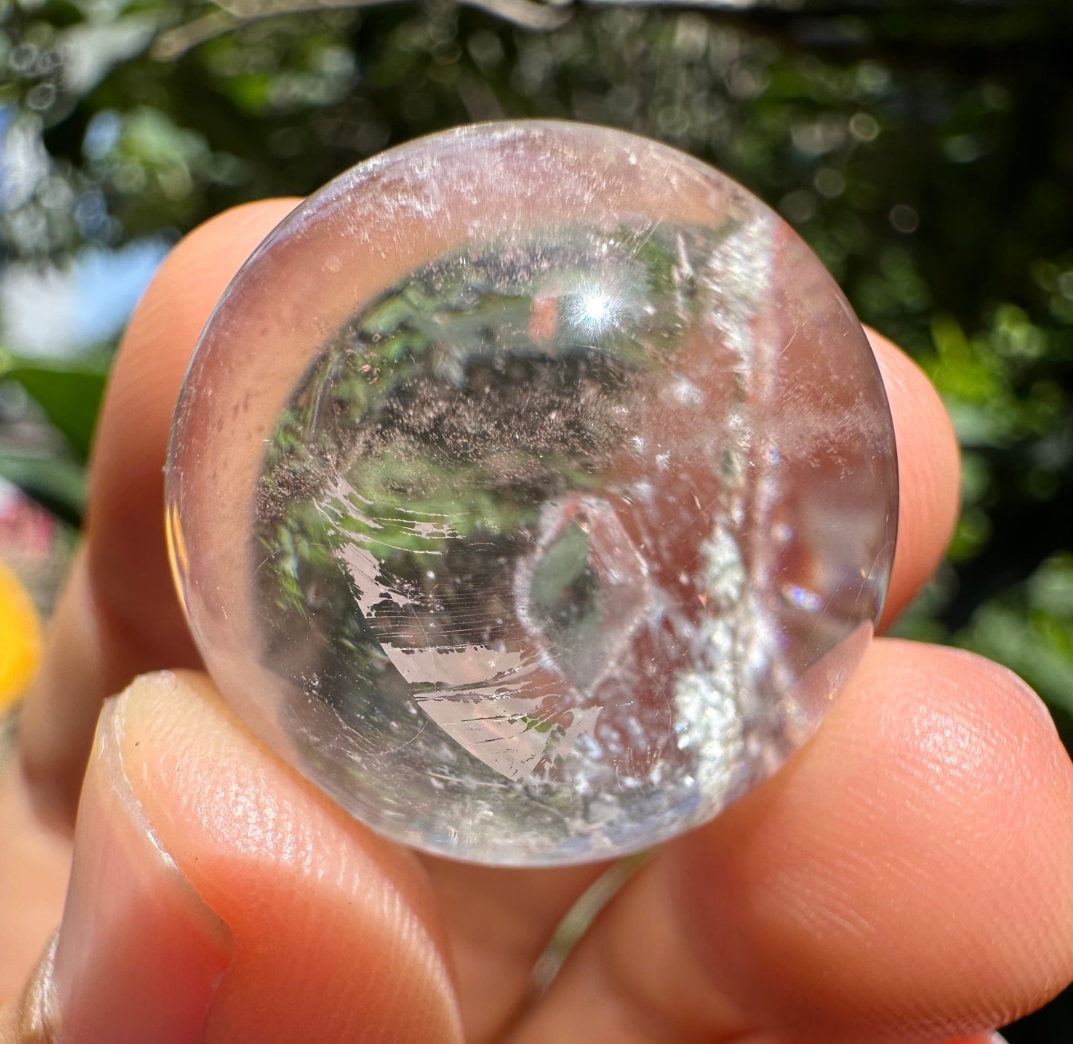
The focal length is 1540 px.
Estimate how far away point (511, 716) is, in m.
0.064
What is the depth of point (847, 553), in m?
0.066
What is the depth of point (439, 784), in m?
0.065
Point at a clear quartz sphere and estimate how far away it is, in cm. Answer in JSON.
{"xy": [532, 493], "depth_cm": 6.2}
